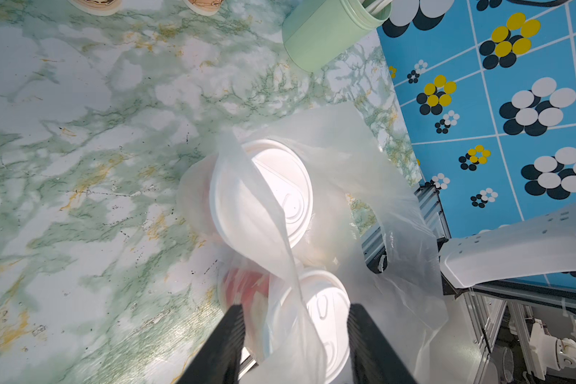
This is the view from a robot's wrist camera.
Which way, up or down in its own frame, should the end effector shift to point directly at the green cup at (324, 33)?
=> up
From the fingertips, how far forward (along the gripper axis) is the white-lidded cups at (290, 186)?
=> about 4.5 in
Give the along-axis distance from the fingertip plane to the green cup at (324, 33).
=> about 15.7 in
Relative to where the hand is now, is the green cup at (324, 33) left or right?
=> right
